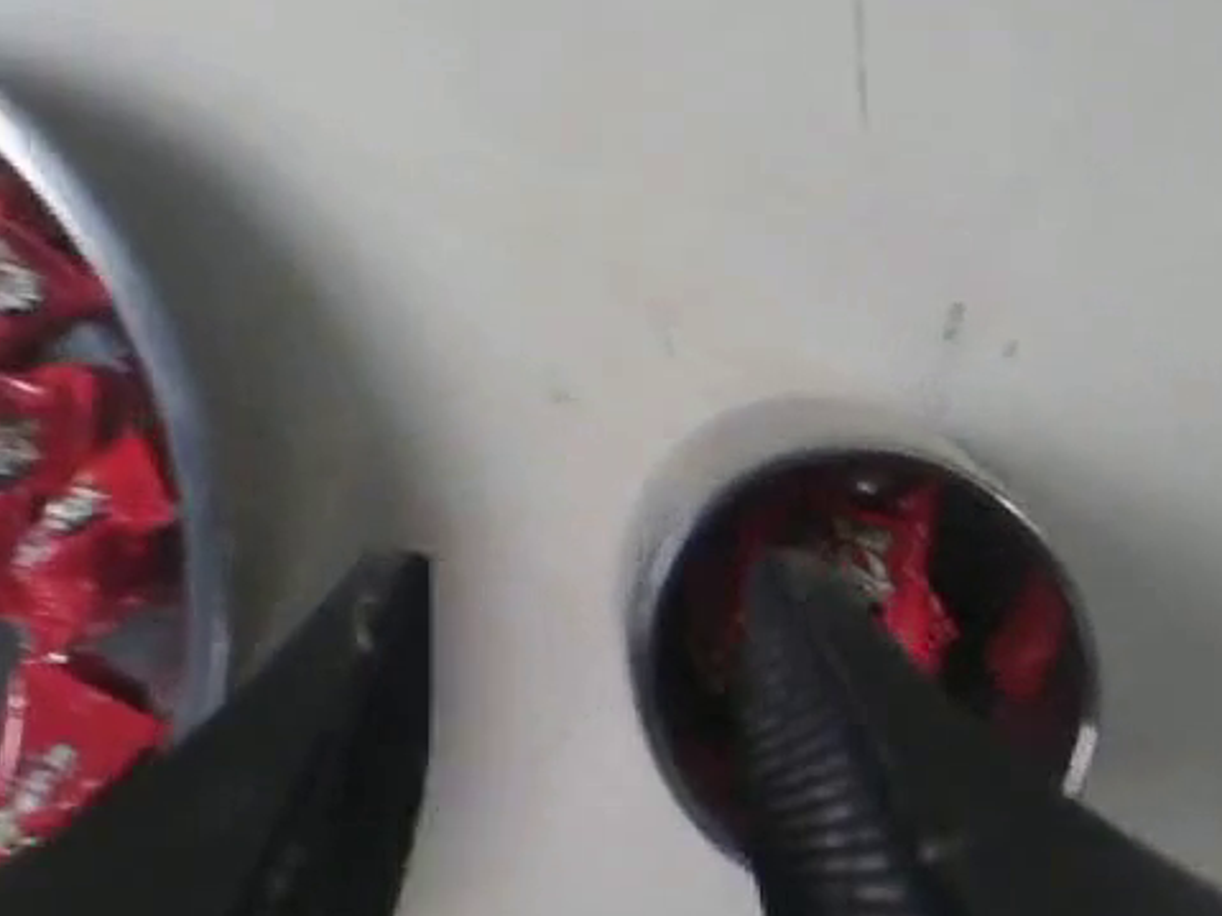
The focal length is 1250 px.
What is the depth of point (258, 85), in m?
0.258
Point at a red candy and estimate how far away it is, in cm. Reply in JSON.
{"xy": [82, 562], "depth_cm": 24.3}
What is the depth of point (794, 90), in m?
0.251
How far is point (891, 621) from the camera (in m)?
0.210
